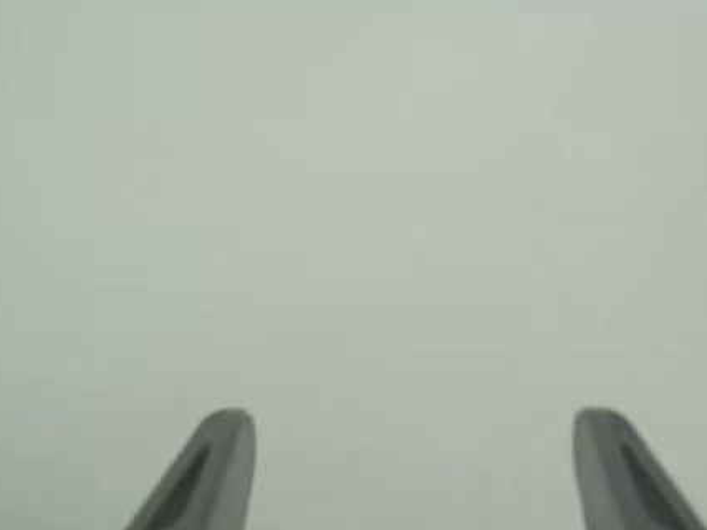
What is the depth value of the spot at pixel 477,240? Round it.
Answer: 59 centimetres
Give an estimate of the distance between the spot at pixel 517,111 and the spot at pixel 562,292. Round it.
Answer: 13 centimetres
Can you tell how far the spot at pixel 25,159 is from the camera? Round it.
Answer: 71 centimetres
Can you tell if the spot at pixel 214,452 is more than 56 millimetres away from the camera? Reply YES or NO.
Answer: YES
